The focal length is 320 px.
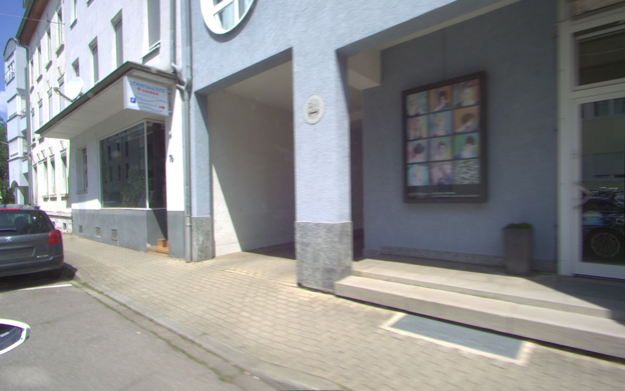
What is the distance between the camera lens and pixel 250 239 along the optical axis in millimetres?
8614

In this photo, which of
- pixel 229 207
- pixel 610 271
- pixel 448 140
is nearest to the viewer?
pixel 610 271

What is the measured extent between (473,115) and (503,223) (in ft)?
5.23

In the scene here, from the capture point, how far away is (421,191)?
5.33m

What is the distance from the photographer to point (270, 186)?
928 centimetres

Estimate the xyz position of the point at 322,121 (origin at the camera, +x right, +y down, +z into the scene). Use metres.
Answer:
(0.15, -1.13, 4.67)

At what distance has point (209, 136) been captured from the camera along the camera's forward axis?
24.0 ft

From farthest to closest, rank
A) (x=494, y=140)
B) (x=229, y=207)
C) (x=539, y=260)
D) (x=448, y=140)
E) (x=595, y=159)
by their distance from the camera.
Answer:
(x=595, y=159)
(x=229, y=207)
(x=448, y=140)
(x=494, y=140)
(x=539, y=260)

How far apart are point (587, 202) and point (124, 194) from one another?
1134 cm

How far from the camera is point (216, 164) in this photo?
7.72 m

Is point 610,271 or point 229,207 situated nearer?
point 610,271

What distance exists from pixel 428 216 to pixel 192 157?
5097mm

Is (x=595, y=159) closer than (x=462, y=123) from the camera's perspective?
No

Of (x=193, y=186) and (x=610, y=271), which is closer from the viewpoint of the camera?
(x=610, y=271)

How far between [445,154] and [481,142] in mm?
542

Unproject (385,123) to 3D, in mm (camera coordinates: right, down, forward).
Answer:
(1344, -1391, 5918)

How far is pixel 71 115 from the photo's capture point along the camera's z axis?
10.2 metres

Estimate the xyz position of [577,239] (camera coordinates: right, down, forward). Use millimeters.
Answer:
(3343, 463, 4032)

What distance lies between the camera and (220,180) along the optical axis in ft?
25.6

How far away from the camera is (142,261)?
740cm

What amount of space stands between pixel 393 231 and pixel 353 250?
139 centimetres

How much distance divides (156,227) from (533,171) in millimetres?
8572

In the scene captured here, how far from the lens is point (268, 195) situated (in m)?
9.21
